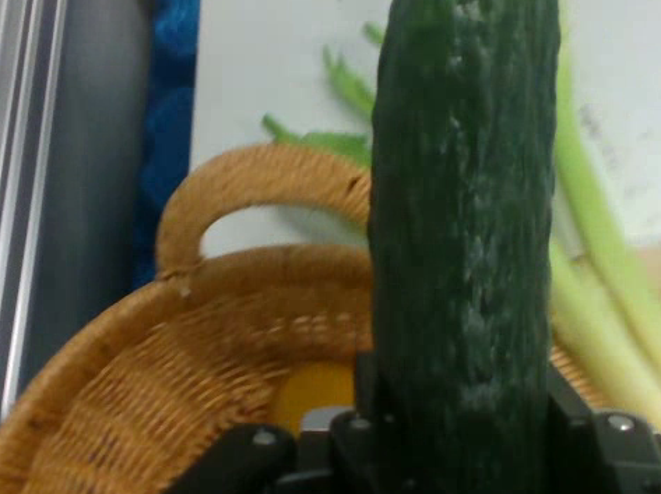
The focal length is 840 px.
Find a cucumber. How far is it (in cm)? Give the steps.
Location: (464, 189)
Opposite edges: (371, 212), (551, 218)
Apparent size = √((551 − 371)² + (218 − 212)²) = 180 px
Physical size ≈ 2.9 cm
Depth = focal length × physical size / apparent size = 840 × 2.9 / 180 = 13.5 cm
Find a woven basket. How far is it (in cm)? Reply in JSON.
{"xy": [101, 441], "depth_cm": 37.5}
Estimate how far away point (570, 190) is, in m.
0.405
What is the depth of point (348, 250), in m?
0.347
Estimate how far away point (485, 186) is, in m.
0.131
